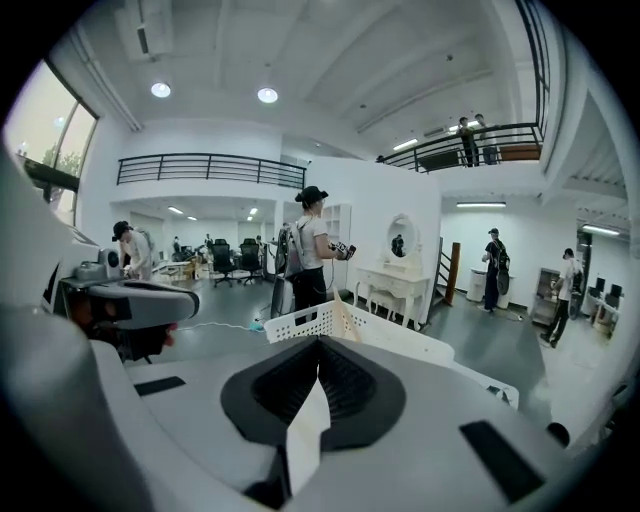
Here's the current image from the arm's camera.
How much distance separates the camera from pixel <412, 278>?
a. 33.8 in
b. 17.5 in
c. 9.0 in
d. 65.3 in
d.
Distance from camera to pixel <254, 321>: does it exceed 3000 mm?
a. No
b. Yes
a.
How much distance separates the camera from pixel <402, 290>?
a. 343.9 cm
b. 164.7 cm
b.
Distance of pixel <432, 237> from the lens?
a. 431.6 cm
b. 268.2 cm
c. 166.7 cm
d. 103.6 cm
c.
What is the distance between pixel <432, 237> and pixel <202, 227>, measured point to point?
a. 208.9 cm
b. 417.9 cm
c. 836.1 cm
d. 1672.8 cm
c.
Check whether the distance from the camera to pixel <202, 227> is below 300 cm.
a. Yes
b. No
b.
